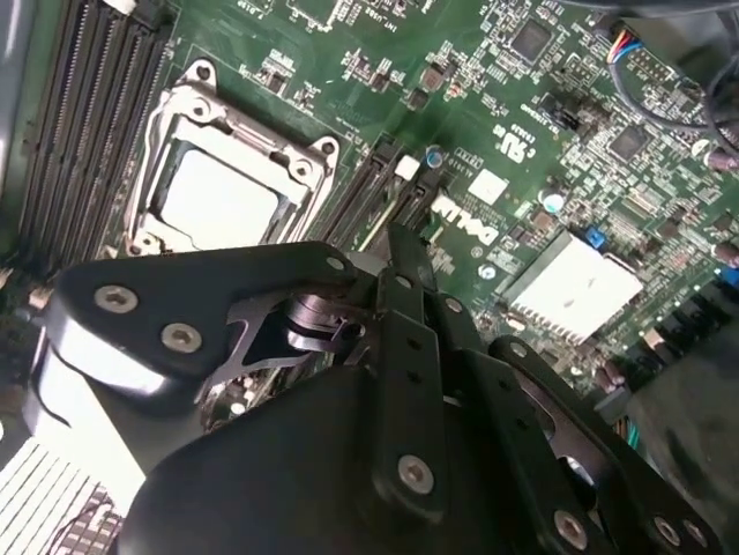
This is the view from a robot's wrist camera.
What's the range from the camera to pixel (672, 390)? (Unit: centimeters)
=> 20 cm.
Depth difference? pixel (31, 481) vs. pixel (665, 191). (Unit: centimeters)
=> 4 cm.
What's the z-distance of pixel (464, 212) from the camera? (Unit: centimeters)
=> 20 cm.
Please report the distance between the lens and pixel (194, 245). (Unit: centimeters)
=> 21 cm.
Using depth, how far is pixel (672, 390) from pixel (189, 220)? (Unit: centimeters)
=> 23 cm.
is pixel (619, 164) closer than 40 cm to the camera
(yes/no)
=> Yes.
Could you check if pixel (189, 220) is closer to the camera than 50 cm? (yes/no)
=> Yes.
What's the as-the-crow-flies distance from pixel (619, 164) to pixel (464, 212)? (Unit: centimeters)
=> 7 cm.
